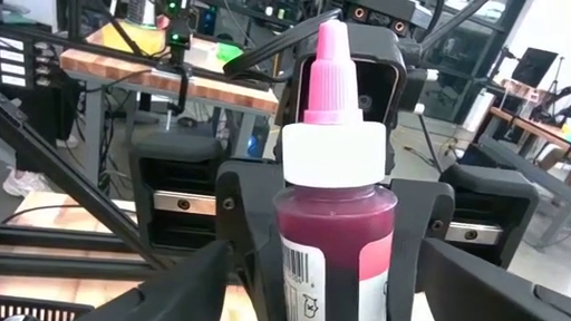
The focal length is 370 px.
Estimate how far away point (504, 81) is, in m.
3.913
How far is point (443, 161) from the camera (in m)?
4.199
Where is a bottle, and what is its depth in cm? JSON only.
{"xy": [336, 207], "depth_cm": 9.1}
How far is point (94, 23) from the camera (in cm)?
156.8
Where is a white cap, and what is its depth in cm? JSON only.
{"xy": [334, 154], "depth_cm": 8.9}
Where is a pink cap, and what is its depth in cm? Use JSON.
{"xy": [334, 107], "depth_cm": 9.1}
